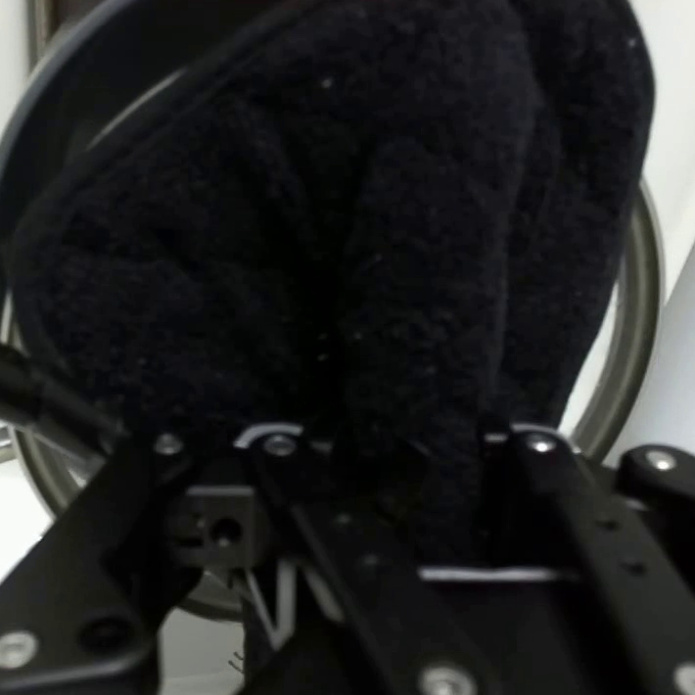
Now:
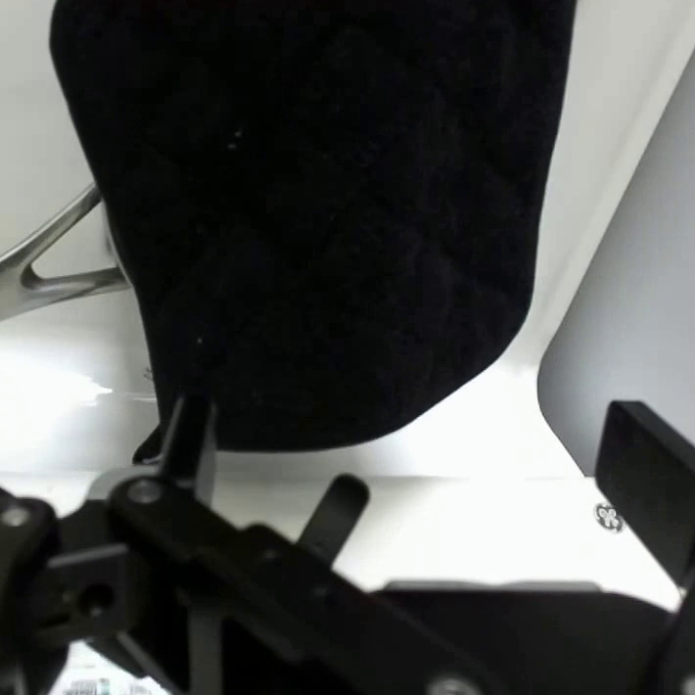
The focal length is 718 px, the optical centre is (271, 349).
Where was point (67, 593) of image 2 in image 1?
on the gripper
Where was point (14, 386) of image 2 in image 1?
out of view
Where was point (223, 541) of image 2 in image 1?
on the gripper
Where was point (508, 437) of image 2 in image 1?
hidden
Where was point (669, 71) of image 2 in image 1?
out of view
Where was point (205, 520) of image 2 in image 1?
on the gripper
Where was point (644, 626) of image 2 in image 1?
on the gripper
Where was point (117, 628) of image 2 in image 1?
on the gripper
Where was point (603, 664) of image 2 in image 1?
on the gripper
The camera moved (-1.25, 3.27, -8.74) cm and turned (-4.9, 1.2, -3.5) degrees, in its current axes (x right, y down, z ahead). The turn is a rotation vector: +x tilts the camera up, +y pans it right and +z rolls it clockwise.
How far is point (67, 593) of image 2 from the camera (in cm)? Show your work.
In image 1: it moves with the camera, so can't triangulate
Estimated depth ≈ 11.1 cm
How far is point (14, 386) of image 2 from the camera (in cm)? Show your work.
In image 1: out of view, so can't triangulate
Estimated depth ≈ 45.1 cm
